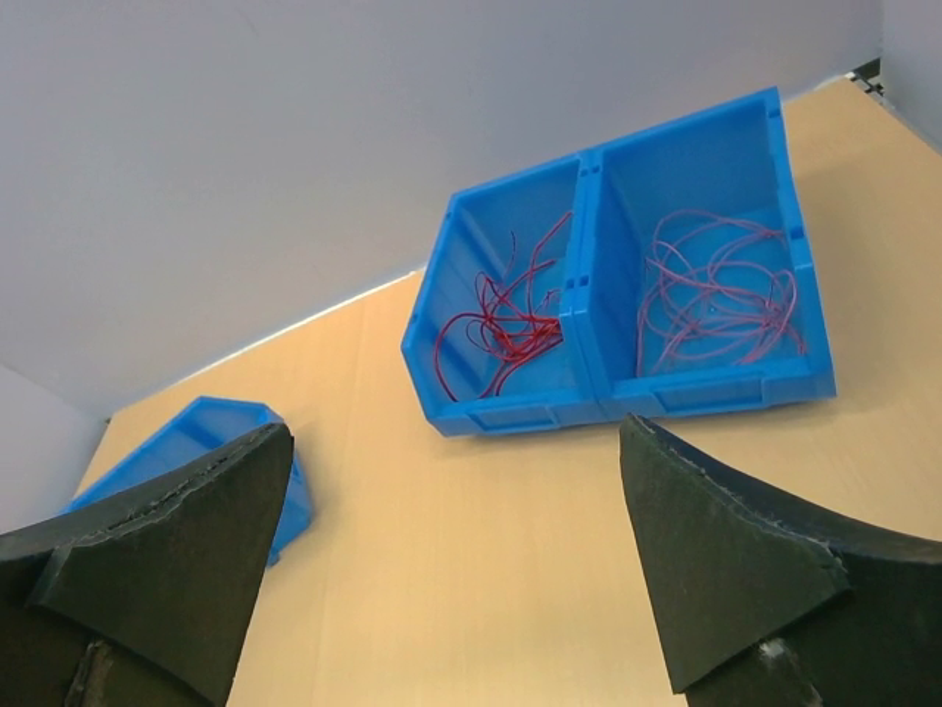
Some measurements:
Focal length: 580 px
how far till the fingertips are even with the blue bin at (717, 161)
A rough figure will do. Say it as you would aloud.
Three hundred sixty-two millimetres
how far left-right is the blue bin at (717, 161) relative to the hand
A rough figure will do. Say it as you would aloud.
Two hundred fifteen millimetres to the right
